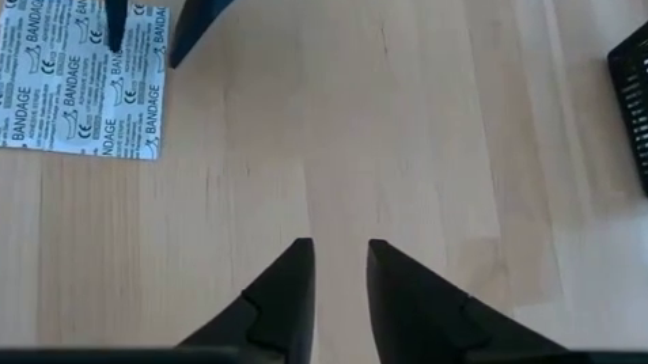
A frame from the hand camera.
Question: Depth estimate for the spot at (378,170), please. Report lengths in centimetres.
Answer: Close to 28.6 cm.

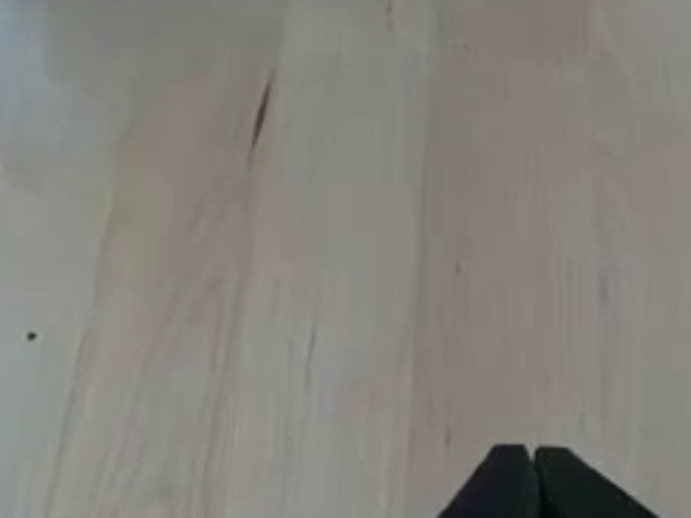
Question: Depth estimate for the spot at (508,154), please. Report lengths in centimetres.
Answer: Close to 25.5 cm.

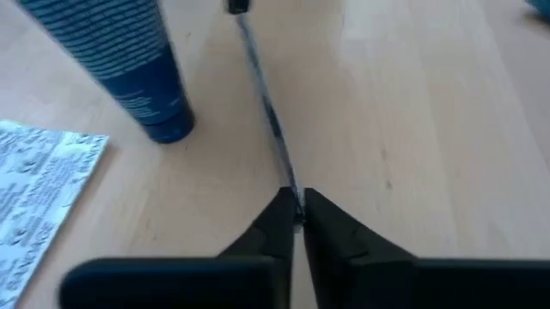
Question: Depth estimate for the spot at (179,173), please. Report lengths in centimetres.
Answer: Close to 14.0 cm.

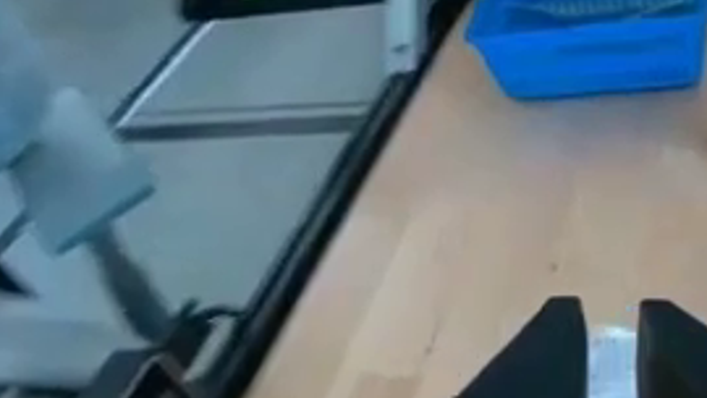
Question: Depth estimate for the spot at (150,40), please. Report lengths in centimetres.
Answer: Close to 306.8 cm.

